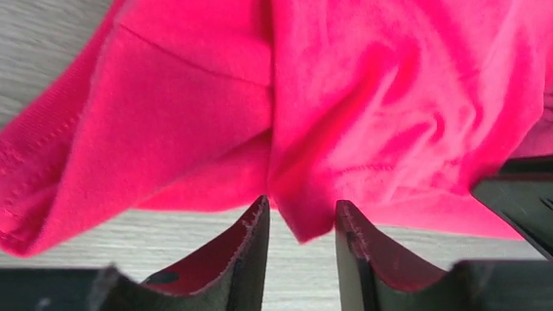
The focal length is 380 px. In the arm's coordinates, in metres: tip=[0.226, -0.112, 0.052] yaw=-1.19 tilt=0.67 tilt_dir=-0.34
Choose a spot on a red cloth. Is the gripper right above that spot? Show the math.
Red cloth: pixel (369, 62)
Going straight down, the gripper lands at: (287, 187)
Error right in the image ≈ 0.042 m
Error up in the image ≈ 0.049 m
Image right, in the arm's axes = (cos(yaw), sin(yaw)) = (cos(-1.19), sin(-1.19)) = (0.372, -0.928)
Image up, in the arm's axes = (-sin(yaw), cos(yaw)) = (0.928, 0.372)
Move = error right × image right + error up × image up = 0.042 × (0.372, -0.928) + 0.049 × (0.928, 0.372) = (0.061, -0.021) m
Goal = tip + move = (0.226, -0.112) + (0.061, -0.021) = (0.287, -0.133) m
Distance to move = √(0.061² + (-0.021)²) = 0.065 m
Lined up (within 0.02 m)? 0.065 ≥ 0.02, so no
